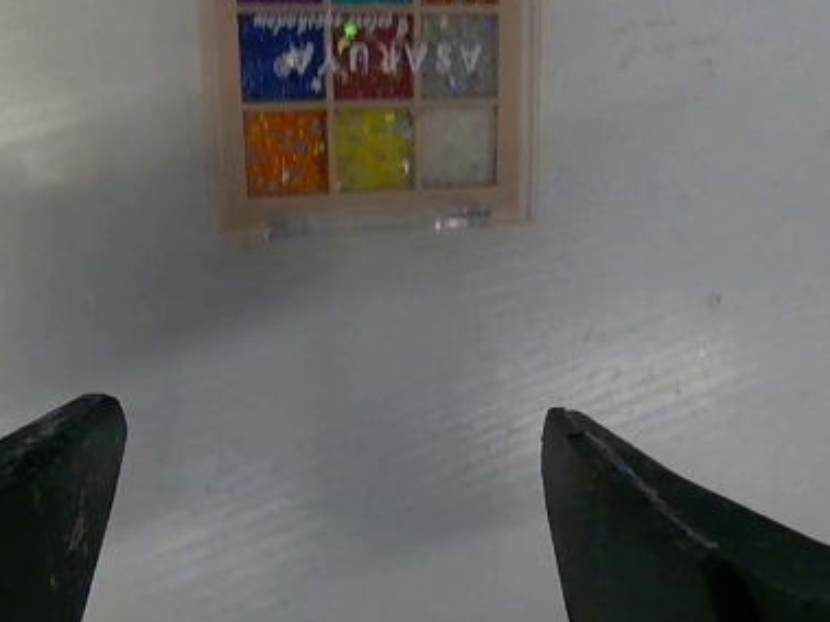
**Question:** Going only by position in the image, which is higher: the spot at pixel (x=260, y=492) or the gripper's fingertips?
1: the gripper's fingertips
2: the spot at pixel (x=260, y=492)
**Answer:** 1: the gripper's fingertips

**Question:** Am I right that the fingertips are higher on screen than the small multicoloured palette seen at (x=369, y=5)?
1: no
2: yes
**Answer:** 1: no

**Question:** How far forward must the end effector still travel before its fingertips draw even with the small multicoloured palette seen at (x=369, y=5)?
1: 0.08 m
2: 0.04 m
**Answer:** 1: 0.08 m

